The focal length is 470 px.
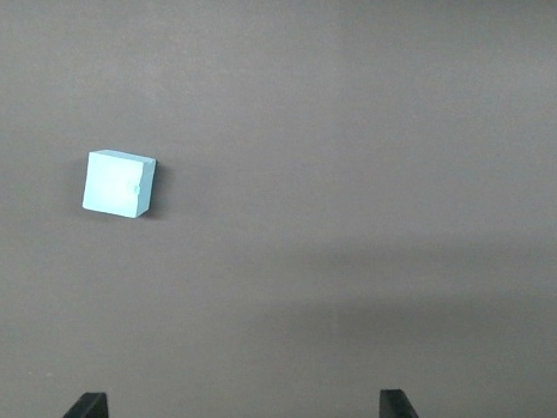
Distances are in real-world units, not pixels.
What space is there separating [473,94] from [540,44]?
0.293ft

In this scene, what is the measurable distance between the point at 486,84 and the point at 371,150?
0.490 feet

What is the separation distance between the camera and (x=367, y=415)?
1.986 feet

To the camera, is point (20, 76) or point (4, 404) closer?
point (20, 76)

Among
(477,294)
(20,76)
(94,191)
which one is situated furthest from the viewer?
(477,294)

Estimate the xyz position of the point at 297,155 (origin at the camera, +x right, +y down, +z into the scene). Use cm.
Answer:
(2.2, -6.2, 55.1)

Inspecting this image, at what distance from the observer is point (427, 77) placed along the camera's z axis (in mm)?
541

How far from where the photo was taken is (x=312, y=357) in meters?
0.591

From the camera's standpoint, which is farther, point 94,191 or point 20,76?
point 20,76

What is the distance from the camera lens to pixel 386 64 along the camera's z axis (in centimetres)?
53.8

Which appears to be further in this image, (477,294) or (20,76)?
(477,294)

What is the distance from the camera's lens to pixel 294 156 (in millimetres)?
552

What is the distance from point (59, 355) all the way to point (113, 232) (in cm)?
18.2

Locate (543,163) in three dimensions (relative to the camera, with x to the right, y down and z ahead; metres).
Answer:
(0.316, -0.054, 0.559)

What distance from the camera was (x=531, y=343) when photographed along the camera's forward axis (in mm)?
594

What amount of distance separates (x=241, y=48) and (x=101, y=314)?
14.36 inches

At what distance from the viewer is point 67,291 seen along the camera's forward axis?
57.2 cm

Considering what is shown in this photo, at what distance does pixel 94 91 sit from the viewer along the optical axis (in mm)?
537

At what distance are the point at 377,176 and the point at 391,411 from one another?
443 millimetres

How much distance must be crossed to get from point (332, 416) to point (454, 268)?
0.831 feet

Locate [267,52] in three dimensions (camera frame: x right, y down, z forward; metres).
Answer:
(-0.012, -0.175, 0.533)

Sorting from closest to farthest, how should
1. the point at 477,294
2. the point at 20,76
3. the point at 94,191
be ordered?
the point at 94,191 < the point at 20,76 < the point at 477,294

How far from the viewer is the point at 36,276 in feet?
1.864
